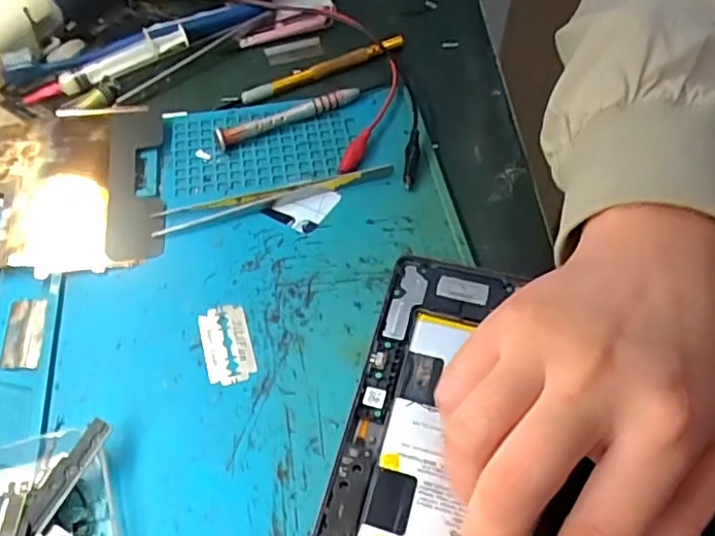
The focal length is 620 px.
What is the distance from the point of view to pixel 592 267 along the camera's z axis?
0.809 feet

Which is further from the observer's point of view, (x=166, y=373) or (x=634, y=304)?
(x=166, y=373)

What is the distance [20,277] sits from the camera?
0.998 ft

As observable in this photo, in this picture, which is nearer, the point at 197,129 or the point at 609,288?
the point at 609,288

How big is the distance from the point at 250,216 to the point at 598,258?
0.566ft

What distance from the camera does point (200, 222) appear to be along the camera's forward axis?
0.33m

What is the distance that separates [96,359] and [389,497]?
0.15 metres

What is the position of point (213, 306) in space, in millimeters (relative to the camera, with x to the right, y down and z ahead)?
(-71, 19, 299)

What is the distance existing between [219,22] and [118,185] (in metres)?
0.15

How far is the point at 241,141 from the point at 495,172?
14.6cm

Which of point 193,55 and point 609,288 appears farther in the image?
point 193,55

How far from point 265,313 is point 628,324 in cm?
15.8

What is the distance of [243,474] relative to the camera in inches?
9.85

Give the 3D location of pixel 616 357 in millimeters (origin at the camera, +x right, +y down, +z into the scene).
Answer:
(82, 29, 206)

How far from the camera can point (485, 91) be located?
0.40 metres

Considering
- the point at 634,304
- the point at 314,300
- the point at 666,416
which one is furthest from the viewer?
the point at 314,300

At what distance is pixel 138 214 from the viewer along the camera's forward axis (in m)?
0.33

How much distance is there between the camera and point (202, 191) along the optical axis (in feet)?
1.14

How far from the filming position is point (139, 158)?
0.36m

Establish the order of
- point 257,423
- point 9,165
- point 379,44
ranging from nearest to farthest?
point 257,423, point 9,165, point 379,44

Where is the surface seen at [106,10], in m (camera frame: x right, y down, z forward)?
(-0.182, -0.186, 0.446)

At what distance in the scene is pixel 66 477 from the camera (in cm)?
23.2

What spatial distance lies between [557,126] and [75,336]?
0.26 metres
